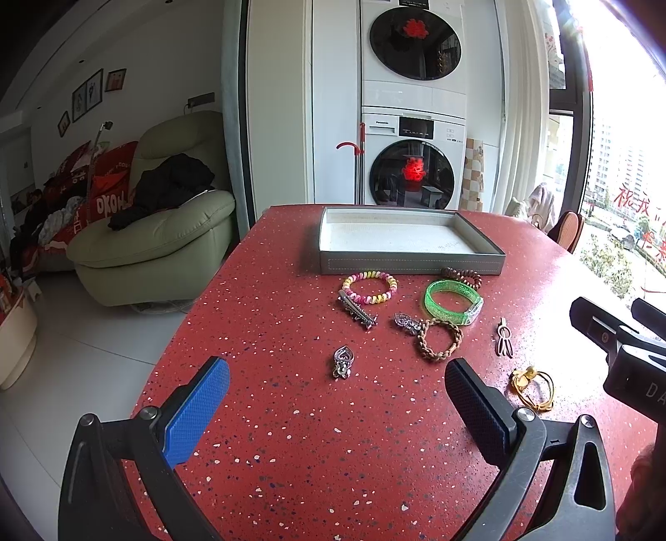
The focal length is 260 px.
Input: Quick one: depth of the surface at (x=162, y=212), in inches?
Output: 37.1 inches
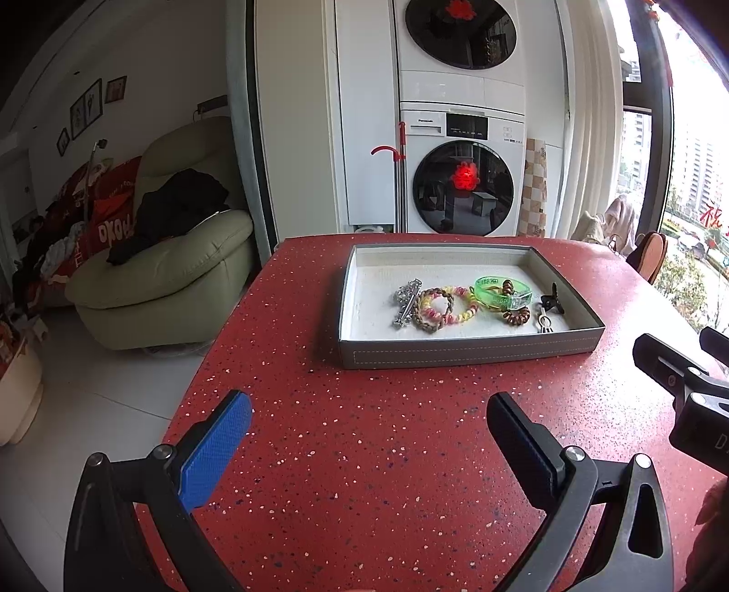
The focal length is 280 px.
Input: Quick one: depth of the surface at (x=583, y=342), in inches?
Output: 9.4 inches
